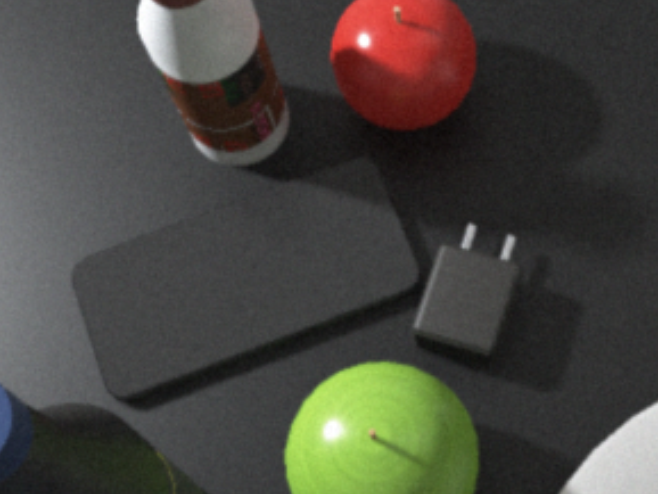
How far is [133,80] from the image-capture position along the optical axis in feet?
2.215

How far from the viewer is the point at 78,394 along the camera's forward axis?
618 mm

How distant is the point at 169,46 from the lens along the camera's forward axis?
1.828 ft

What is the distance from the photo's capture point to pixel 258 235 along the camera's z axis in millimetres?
627

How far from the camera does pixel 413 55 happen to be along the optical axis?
59.3 cm

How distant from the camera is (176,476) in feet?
1.637
